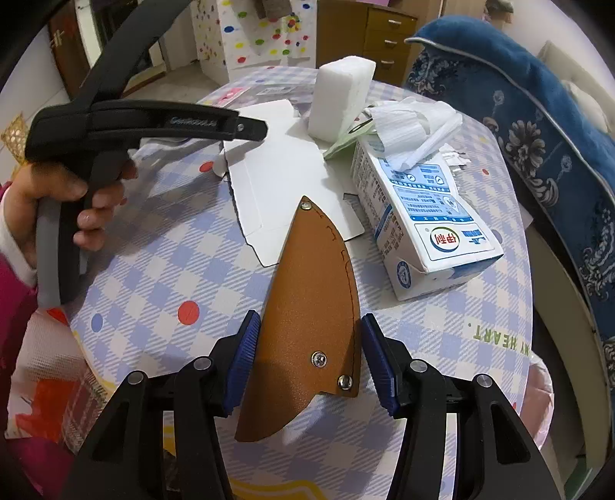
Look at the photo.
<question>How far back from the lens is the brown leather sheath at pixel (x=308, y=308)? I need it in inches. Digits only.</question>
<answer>4.6</answer>
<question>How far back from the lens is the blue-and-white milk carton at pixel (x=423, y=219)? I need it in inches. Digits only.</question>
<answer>4.5</answer>
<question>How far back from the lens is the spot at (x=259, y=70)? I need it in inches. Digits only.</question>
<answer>12.6</answer>
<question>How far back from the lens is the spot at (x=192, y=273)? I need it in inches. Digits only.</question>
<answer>5.5</answer>
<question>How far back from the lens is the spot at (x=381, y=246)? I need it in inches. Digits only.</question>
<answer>5.5</answer>
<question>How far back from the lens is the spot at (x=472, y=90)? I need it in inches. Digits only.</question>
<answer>12.0</answer>
